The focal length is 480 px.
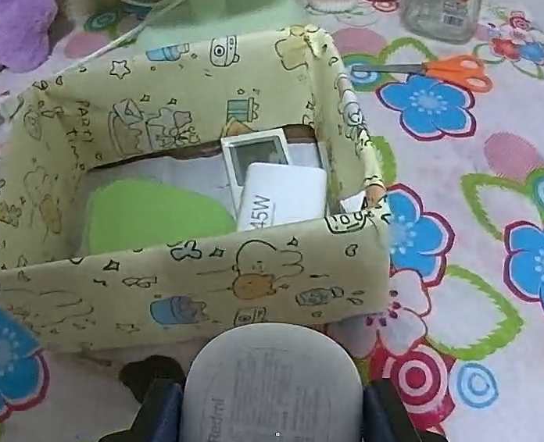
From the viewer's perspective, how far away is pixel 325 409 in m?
0.102

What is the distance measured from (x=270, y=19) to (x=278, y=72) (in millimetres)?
174

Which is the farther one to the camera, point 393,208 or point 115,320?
point 393,208

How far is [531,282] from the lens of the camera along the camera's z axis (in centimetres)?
27.5

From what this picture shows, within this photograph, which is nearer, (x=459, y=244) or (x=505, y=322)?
(x=505, y=322)

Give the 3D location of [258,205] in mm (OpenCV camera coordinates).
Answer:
(-7, -8, 252)

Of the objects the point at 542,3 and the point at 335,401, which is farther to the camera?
the point at 542,3

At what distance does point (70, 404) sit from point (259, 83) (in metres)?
0.230

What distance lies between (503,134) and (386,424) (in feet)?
1.074

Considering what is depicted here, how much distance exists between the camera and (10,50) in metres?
0.444

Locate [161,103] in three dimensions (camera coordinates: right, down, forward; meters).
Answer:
(-0.072, -0.078, 0.303)

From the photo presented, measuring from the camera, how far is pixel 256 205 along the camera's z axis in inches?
9.92

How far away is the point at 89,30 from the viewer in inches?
19.77

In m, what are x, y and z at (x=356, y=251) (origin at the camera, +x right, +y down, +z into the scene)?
(0.036, 0.013, 0.203)

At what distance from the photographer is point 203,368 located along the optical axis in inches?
4.34

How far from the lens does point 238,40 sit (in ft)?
0.919

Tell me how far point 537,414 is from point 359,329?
11.8cm

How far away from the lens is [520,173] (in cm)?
32.9

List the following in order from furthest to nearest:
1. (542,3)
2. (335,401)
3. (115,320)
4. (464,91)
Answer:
(542,3)
(464,91)
(115,320)
(335,401)

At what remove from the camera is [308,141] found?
1.088ft

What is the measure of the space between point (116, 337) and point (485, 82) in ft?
1.207

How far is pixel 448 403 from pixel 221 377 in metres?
0.180

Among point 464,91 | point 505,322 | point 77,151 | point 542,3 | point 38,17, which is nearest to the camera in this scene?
point 505,322
